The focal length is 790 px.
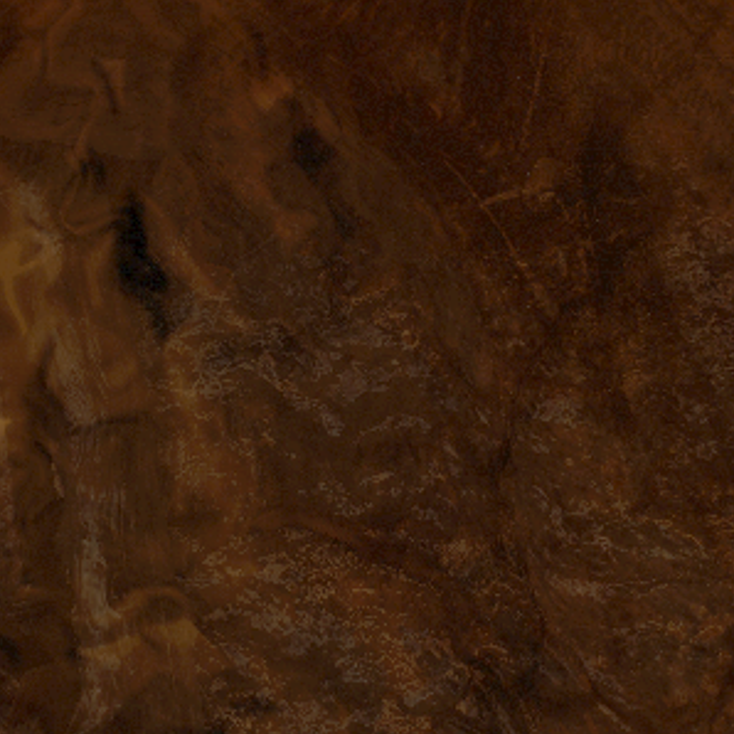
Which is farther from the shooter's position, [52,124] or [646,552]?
[52,124]

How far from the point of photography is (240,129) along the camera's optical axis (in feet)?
9.01

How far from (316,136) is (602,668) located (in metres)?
1.87

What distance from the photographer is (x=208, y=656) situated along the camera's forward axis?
3267mm

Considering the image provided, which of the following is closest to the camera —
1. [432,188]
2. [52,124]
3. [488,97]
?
[488,97]

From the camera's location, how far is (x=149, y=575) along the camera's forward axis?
263 cm

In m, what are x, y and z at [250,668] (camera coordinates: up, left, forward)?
(-1.14, 0.47, 3.20)

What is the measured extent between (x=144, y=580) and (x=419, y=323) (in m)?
1.26

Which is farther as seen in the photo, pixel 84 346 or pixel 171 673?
pixel 84 346

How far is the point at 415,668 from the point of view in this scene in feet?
9.79

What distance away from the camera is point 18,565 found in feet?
9.06

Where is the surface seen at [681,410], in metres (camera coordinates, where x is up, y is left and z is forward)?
(-0.11, -0.94, 2.57)

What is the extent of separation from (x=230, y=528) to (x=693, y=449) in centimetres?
168

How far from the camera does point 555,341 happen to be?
96.3 inches

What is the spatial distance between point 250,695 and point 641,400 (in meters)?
1.86

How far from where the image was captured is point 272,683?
3177mm

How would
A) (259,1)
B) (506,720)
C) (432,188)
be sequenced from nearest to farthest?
1. (259,1)
2. (432,188)
3. (506,720)

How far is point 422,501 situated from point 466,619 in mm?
411

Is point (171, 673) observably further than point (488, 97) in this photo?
Yes

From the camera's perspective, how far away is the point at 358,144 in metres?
2.53

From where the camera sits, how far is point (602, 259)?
252 centimetres

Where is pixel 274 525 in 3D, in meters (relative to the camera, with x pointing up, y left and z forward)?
(-0.59, 0.37, 3.11)

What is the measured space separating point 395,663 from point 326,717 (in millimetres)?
367
